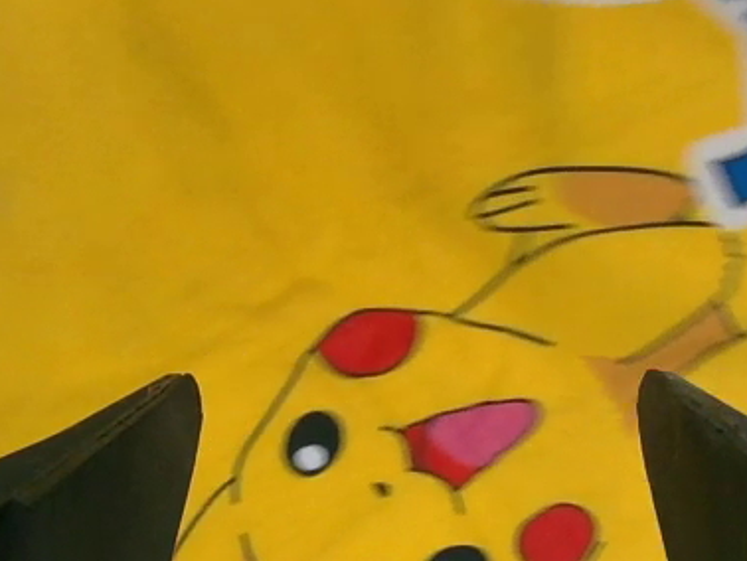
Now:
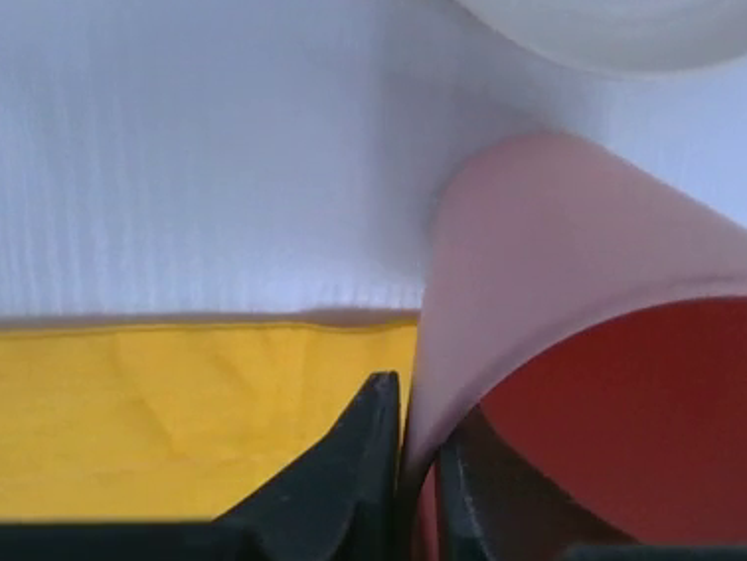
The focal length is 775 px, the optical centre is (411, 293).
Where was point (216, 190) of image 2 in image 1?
out of view
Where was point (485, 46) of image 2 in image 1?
out of view
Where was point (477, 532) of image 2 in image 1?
on the gripper
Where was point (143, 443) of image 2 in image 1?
out of view
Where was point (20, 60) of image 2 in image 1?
out of view
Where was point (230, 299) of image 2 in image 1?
out of view
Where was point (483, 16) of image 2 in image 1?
out of view
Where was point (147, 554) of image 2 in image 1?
on the gripper
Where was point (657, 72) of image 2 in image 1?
out of view
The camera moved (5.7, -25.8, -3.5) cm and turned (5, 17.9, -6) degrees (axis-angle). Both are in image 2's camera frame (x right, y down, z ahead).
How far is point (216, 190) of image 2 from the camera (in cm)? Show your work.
Match in image 1: out of view, so can't triangulate
Depth by eye ≈ 19.9 cm
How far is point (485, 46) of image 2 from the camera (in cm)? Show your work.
Match in image 1: out of view, so can't triangulate
Depth by eye ≈ 21.2 cm
